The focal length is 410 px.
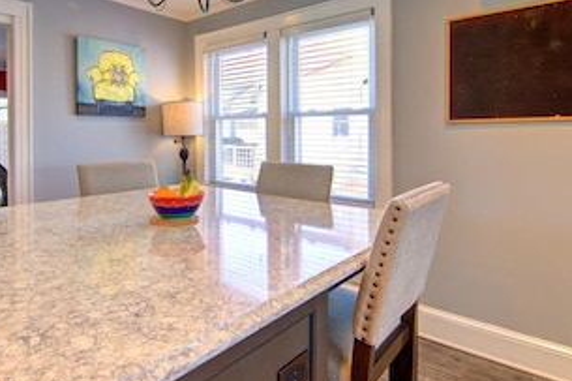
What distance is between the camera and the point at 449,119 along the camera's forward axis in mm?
2438

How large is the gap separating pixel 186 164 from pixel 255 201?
2049 mm

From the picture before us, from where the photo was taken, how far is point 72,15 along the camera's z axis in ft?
9.39

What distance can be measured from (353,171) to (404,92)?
2.07ft

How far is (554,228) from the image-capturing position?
2228 mm

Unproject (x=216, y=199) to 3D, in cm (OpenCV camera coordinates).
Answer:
(-37, 3, 203)

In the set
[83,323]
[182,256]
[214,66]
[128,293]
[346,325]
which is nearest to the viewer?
[83,323]

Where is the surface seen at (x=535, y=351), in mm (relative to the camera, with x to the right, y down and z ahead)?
(1235, 789, 2322)

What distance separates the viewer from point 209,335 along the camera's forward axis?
2.19 ft

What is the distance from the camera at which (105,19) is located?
309 centimetres

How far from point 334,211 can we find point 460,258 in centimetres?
113

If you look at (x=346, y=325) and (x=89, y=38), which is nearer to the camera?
(x=346, y=325)

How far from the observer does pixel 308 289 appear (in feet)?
2.92

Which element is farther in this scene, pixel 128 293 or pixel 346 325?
pixel 346 325

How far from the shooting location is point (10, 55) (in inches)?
103

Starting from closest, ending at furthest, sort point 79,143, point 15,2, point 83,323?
point 83,323 → point 15,2 → point 79,143

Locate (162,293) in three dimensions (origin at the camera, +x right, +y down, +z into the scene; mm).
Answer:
(-259, 201, 826)

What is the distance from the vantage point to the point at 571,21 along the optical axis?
203cm

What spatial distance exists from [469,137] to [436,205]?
1346 millimetres

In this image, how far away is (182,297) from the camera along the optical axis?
812 mm

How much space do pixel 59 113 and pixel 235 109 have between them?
1.45m

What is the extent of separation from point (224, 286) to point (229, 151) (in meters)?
2.92

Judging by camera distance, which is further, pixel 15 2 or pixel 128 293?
pixel 15 2
